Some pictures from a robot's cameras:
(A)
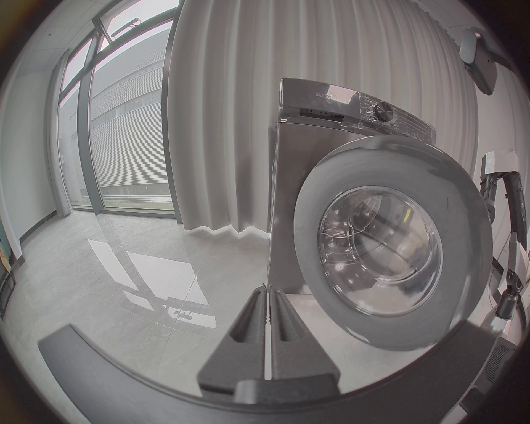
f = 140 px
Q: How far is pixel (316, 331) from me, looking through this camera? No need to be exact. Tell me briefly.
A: Maybe 0.48 m.
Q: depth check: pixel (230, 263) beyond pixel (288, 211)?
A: Yes
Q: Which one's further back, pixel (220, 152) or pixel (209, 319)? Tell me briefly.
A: pixel (220, 152)
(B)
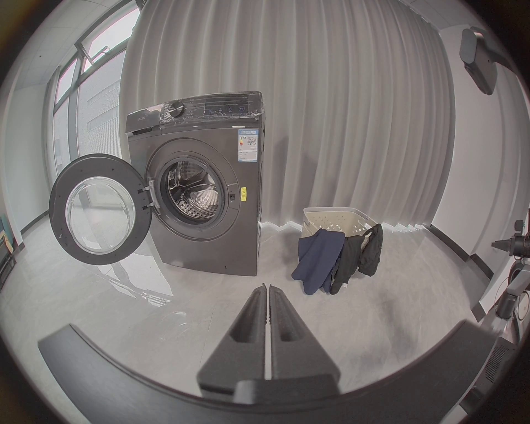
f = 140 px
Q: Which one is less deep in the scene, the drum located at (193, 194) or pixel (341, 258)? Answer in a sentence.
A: Pixel (341, 258) is the nearer one.
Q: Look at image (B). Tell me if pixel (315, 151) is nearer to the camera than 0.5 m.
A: No
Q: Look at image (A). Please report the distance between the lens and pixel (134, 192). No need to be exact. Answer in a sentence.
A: It's about 1.18 m away.
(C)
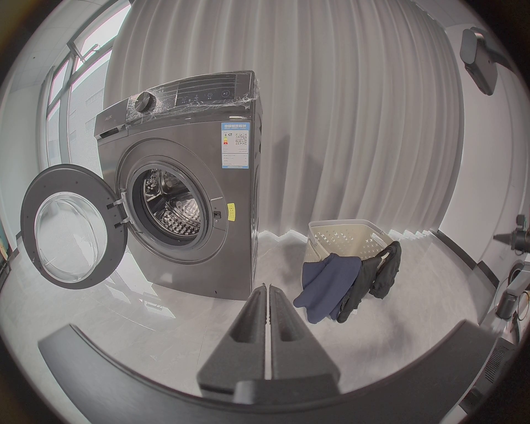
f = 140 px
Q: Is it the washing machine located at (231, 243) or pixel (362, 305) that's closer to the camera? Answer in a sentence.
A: The nearer one is the washing machine located at (231, 243).
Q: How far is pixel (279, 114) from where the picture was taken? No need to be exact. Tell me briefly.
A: 0.76 m.
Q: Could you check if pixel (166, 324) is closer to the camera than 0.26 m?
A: No
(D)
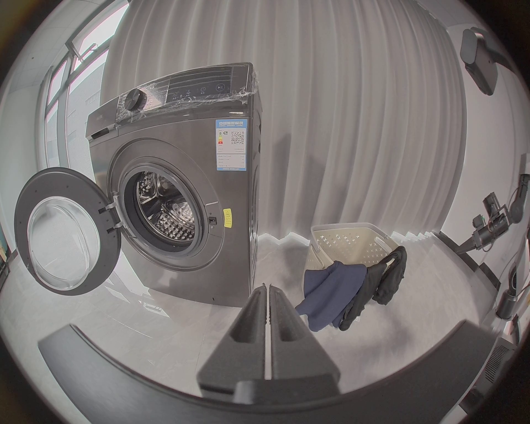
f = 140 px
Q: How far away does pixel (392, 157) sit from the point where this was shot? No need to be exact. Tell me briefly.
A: Estimated at 0.77 m.
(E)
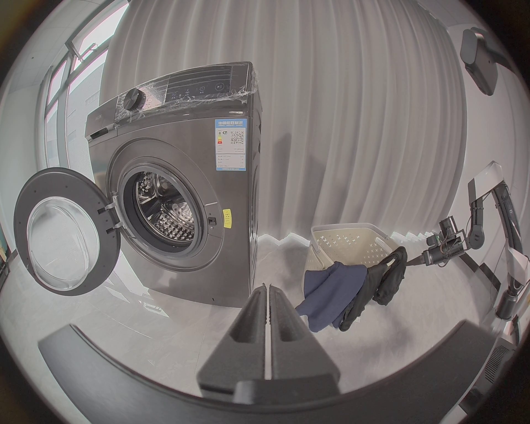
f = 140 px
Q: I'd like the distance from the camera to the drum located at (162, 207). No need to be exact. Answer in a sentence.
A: It's 0.67 m away.
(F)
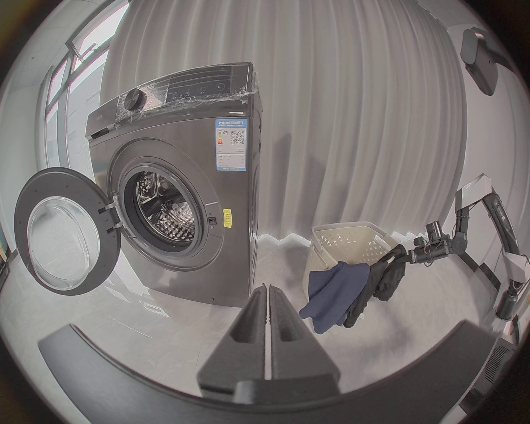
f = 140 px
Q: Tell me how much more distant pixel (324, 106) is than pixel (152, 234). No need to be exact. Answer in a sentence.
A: Pixel (324, 106) sits 0.21 m further back.
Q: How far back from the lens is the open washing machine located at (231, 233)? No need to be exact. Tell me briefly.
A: Estimated at 0.38 m.
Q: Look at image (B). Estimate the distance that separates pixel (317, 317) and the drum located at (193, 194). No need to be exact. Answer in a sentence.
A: I'd say 0.97 m.
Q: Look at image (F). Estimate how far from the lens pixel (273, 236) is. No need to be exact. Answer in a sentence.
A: The camera is 1.09 m from pixel (273, 236).
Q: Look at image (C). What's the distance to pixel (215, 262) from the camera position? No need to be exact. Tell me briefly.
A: 0.49 m.
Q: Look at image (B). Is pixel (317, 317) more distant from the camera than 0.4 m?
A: Yes
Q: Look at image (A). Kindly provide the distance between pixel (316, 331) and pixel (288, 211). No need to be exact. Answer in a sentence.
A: I'd say 0.53 m.
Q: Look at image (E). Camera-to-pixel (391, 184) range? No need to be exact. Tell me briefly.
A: Looks like 0.84 m.
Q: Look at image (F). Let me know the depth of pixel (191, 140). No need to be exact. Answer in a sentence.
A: Pixel (191, 140) sits about 0.28 m away.
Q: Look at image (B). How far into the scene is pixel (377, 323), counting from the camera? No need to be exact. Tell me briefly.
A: Approximately 0.46 m.
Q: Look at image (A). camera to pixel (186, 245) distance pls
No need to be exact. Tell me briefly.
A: Maybe 0.95 m.
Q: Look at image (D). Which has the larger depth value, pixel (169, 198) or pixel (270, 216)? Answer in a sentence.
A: I'd go with pixel (270, 216).
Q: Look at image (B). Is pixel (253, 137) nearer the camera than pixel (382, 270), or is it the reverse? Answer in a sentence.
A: That would be pixel (253, 137).
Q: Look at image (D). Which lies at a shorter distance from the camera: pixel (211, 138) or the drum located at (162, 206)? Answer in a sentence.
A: I'd say pixel (211, 138).
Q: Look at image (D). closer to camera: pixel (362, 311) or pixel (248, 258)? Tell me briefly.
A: Going with pixel (248, 258).
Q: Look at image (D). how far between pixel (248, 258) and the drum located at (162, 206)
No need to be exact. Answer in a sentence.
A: It comes to 0.59 m.
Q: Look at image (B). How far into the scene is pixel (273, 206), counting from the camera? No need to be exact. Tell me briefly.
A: 1.19 m from the camera.
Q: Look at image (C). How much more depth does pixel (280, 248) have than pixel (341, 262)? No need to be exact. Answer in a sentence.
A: It's 0.58 m farther away.
